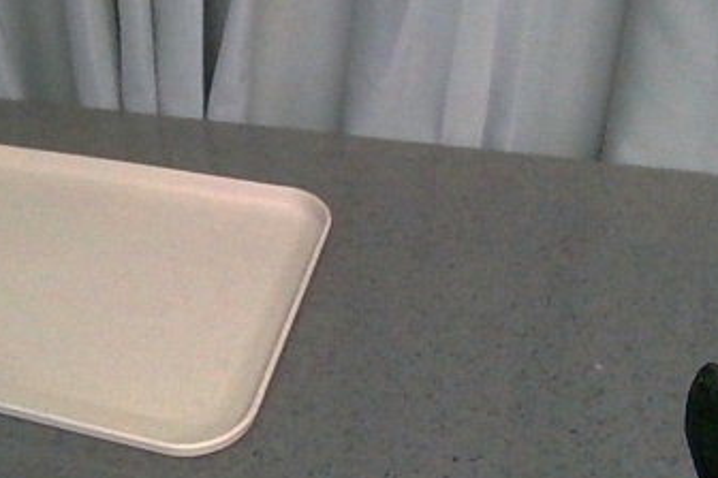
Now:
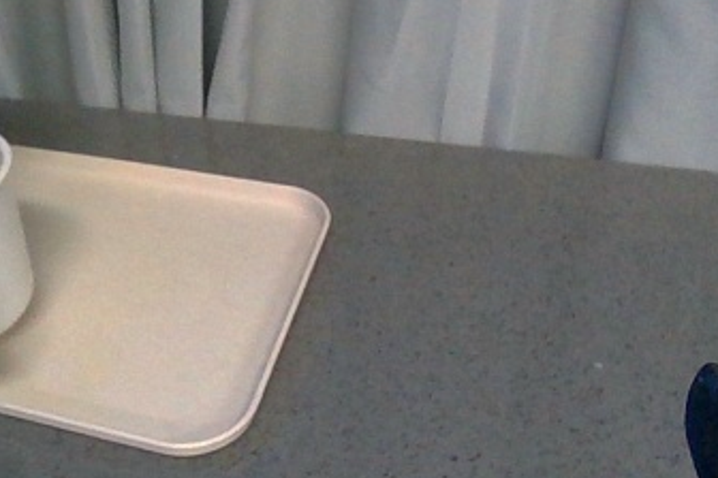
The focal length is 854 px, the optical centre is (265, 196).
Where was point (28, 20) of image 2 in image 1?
[29, 21]
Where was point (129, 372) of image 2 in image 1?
[130, 373]
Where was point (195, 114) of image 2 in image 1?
[195, 115]
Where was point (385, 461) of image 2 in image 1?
[386, 462]
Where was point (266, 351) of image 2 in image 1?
[266, 351]
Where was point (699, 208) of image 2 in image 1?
[698, 209]
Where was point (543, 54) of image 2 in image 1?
[543, 56]
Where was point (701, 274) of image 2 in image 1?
[701, 275]
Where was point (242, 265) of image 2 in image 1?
[243, 266]
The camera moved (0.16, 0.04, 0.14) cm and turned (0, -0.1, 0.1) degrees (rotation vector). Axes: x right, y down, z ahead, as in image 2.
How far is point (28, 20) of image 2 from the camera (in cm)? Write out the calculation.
In image 1: (29, 21)
Lens distortion: small
Corrected for the turn = (29, 21) rotated by (0, 0.1, -0.1) degrees = (30, 21)
Parallax in x = 30 - 28 = 2 px, too small to triangulate
Estimated depth ~ 68.9 cm
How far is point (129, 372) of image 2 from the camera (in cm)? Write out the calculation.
In image 1: (130, 373)
Lens distortion: small
Corrected for the turn = (130, 373) rotated by (0, 0.1, -0.1) degrees = (132, 373)
Parallax in x = 132 - 129 = 3 px, too small to triangulate
Estimated depth ~ 43.8 cm
